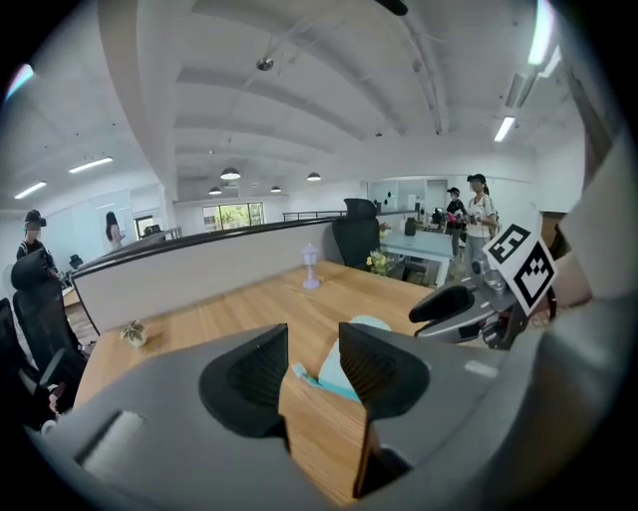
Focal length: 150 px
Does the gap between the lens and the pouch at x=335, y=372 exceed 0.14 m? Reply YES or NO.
YES

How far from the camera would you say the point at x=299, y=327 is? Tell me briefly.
Somewhere near 0.42 m.

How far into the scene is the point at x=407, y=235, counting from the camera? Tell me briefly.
1.69 m or so.

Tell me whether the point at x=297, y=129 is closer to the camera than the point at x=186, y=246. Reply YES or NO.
NO

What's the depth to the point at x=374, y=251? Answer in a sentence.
Its depth is about 1.19 m.

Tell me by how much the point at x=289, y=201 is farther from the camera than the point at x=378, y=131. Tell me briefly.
By about 3.13 m.

